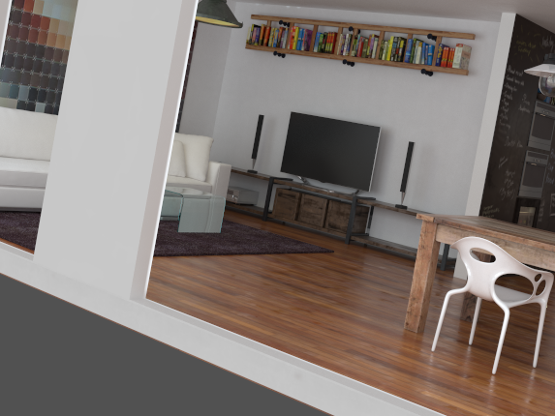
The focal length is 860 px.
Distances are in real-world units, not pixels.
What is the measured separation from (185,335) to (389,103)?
5543mm

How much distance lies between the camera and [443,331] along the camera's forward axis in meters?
5.58

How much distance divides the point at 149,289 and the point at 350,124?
4.45 m

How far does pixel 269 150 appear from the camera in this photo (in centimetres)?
1018

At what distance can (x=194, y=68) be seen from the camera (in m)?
10.3

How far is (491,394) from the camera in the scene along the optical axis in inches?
170

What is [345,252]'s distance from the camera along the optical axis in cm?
840

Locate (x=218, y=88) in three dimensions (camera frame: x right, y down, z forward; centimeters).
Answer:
(-74, -149, 1066)

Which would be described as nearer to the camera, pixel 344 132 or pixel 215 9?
pixel 215 9

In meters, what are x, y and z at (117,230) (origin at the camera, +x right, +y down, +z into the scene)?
(-0.79, 0.11, 4.33)

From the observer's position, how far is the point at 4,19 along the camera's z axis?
16.9 feet

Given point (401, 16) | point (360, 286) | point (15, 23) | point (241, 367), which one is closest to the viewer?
point (241, 367)

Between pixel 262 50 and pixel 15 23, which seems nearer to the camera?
pixel 15 23

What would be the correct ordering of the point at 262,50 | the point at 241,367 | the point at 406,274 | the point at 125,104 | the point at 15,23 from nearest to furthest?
the point at 241,367 → the point at 125,104 → the point at 406,274 → the point at 15,23 → the point at 262,50

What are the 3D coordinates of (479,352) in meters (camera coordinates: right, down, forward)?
(1.21, 0.86, 5.17)

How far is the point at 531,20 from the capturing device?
313 inches

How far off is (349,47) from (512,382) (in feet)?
17.8

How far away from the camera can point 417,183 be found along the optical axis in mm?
8916

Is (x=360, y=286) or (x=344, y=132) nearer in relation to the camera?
(x=360, y=286)

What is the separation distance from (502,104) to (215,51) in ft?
13.2

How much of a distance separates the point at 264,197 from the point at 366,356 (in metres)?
5.68

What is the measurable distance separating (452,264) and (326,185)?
1875mm

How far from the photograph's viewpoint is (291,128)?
9745mm
